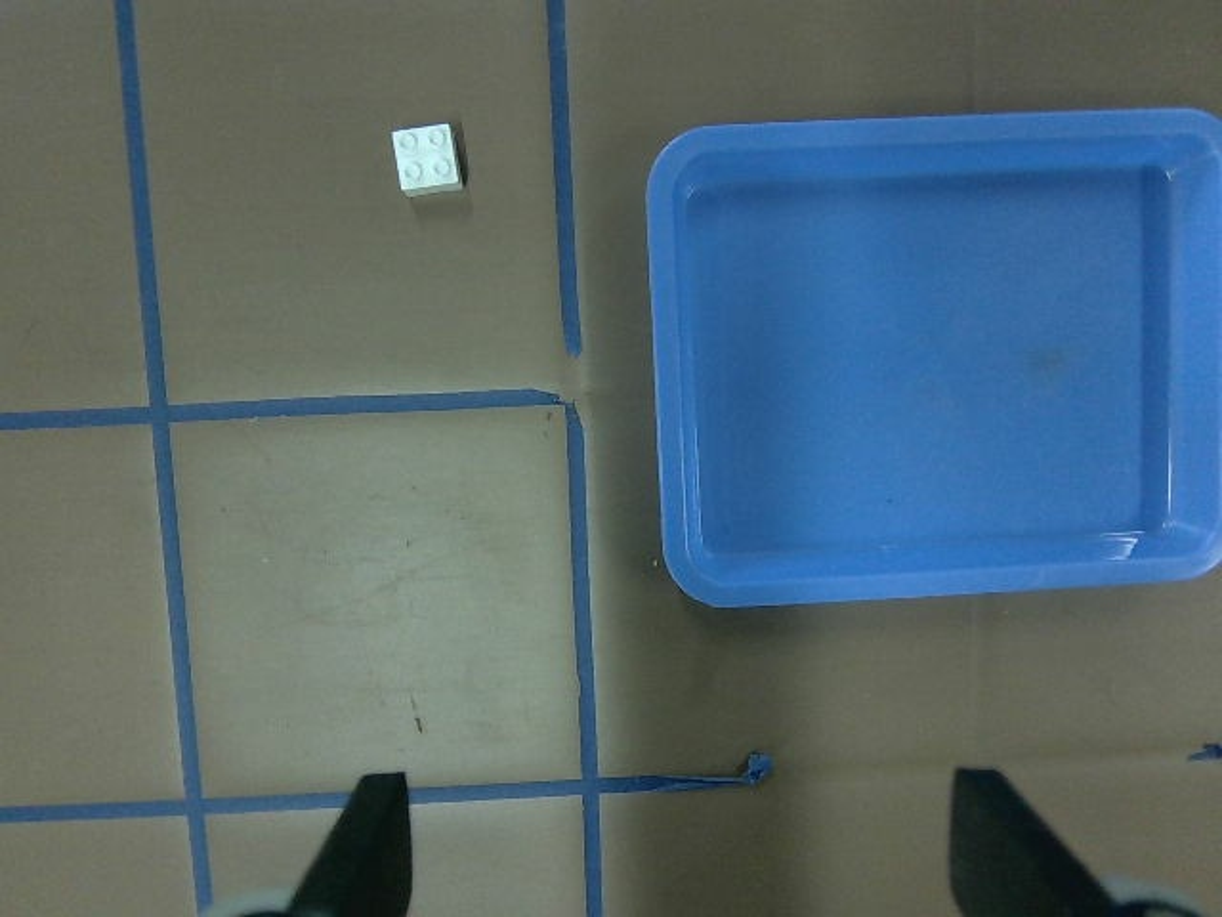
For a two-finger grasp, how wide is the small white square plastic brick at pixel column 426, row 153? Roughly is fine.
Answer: 3 centimeters
